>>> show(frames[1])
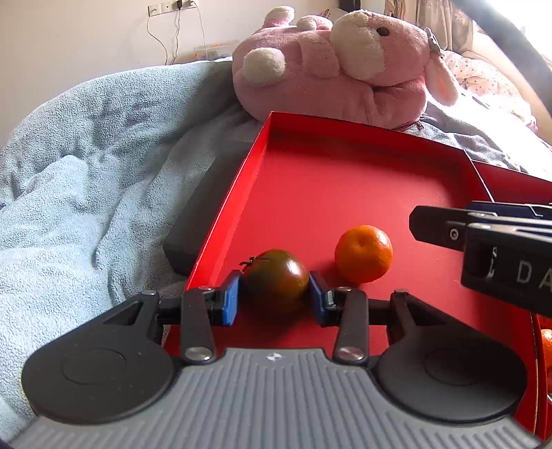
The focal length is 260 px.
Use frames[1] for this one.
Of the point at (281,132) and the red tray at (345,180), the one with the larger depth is the point at (281,132).
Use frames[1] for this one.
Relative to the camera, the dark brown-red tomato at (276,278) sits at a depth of 13 centimeters.
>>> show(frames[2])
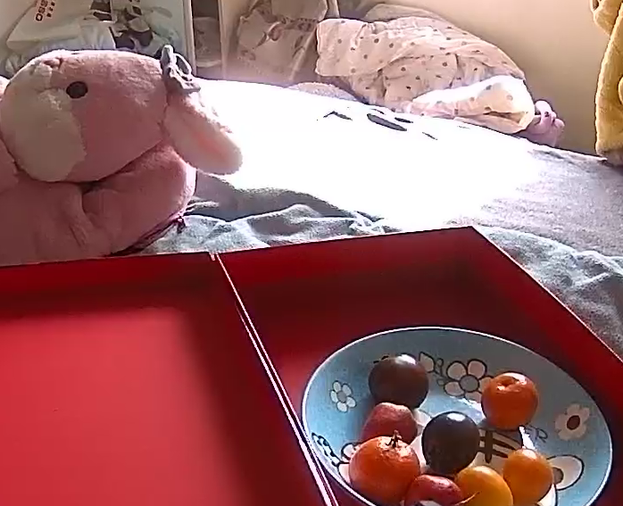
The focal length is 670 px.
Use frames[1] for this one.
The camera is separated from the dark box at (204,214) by 22 centimeters.
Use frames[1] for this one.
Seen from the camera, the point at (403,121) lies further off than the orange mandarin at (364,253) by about 23 centimeters.
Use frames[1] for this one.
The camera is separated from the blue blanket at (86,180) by 28 centimeters.
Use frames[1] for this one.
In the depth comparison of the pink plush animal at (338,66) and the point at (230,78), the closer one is the pink plush animal at (338,66).
